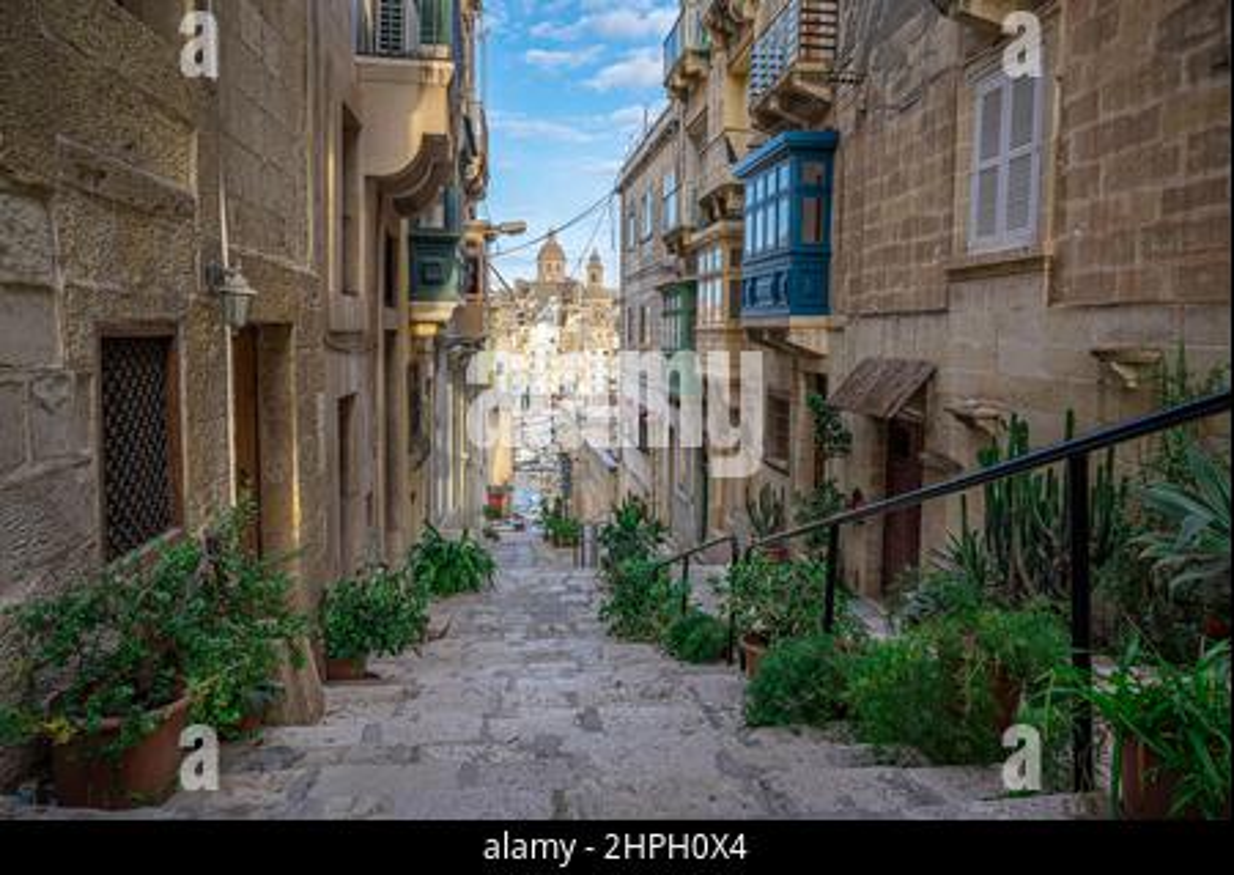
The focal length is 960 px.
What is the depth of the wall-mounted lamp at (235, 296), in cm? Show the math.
Endpoints: (213, 262), (245, 326)
True size ~ 37.1 cm
Size in pixels = sqrt((245 - 213)**2 + (326 - 262)**2) = 72 px
Distance = focal length * true size / size in pixels = 960 * 37.1 / 72 = 494.7 cm
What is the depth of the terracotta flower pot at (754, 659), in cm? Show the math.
Endpoints: (763, 639), (746, 676)
True size ~ 26.1 cm
Size in pixels = sqrt((763 - 746)**2 + (676 - 639)**2) = 41 px
Distance = focal length * true size / size in pixels = 960 * 26.1 / 41 = 611.1 cm
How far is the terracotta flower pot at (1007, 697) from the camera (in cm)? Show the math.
Endpoints: (1006, 671), (1000, 734)
True size ~ 21.0 cm
Size in pixels = sqrt((1006 - 1000)**2 + (734 - 671)**2) = 63 px
Distance = focal length * true size / size in pixels = 960 * 21.0 / 63 = 320.0 cm
